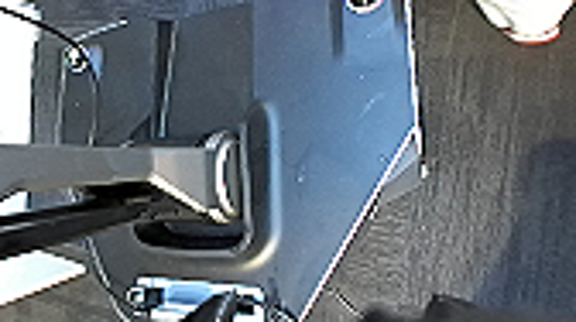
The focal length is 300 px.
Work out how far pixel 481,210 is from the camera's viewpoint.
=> 25.0 inches.
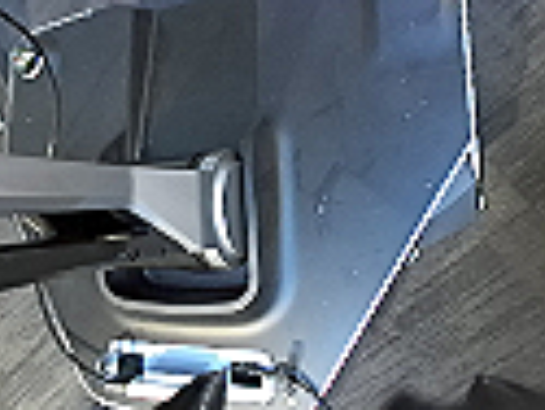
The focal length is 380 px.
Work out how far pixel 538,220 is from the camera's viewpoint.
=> 24.3 inches.
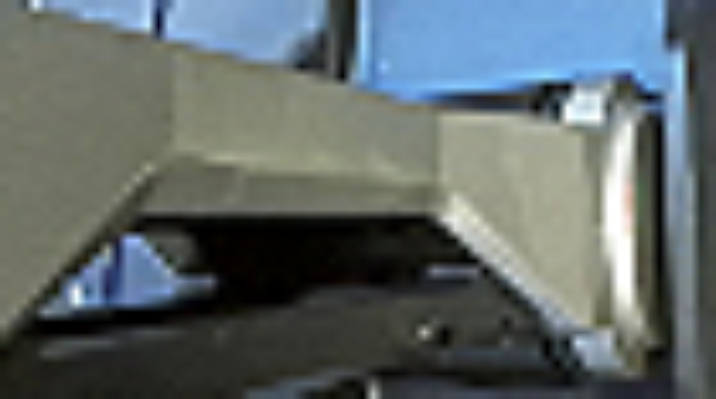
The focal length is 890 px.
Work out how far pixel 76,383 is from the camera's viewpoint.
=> 6.2 inches.
